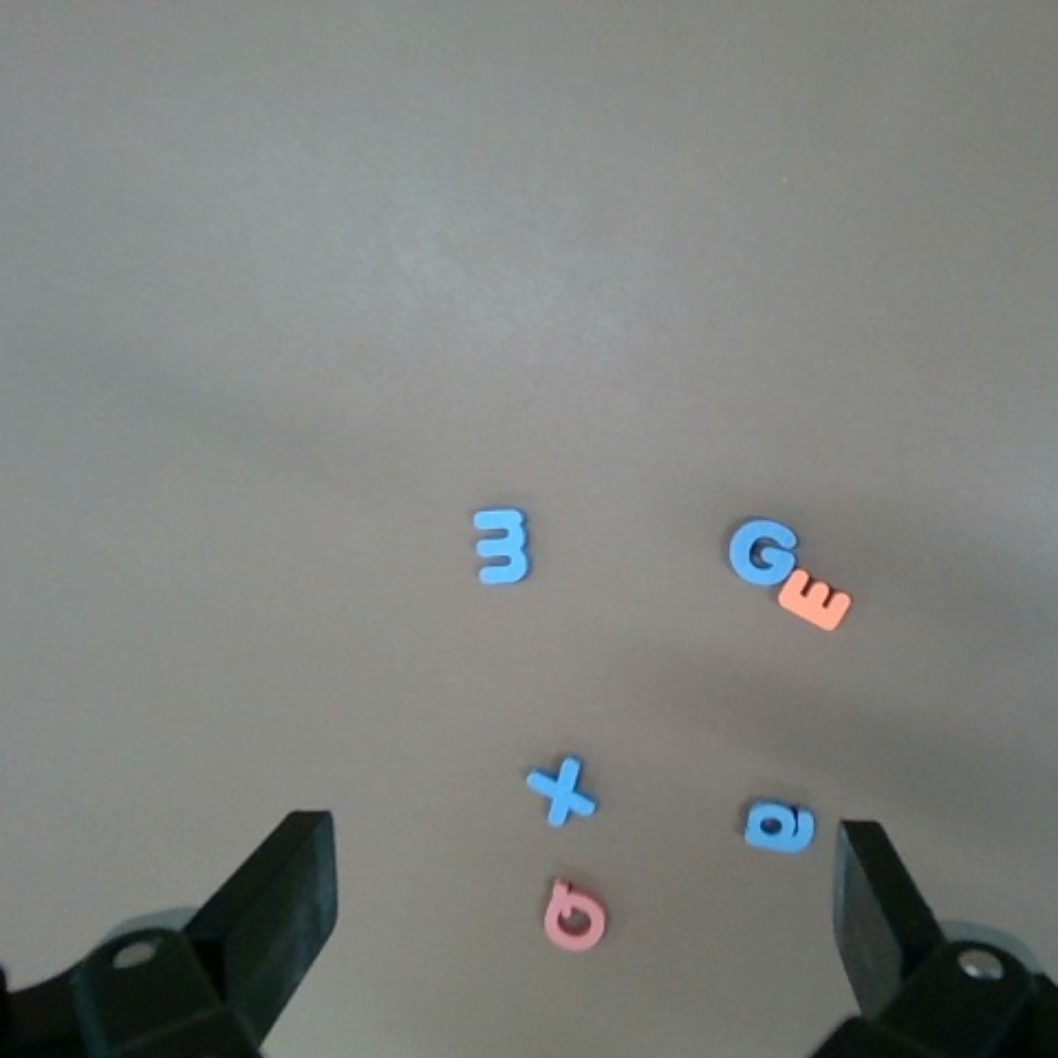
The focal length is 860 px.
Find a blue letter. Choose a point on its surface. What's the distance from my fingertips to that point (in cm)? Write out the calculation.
Where the fingertips would meet: pixel (585, 861), depth: about 16.4 cm
Blue letter: pixel (761, 567), depth: about 42.3 cm
Ahead = object depth - fingertip depth = 42.3 - 16.4 = 25.9 cm
Right of the fingertips: about 7.1 cm
Down from the fingertips: about -4.8 cm
Straight-line distance = sqrt(ahead^2 + right^2 + down^2) = sqrt(25.9^2 + 7.1^2 + (-4.8)^2) = 27.3 cm
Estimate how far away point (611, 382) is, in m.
0.417
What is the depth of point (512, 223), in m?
0.409
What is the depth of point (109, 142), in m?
0.418
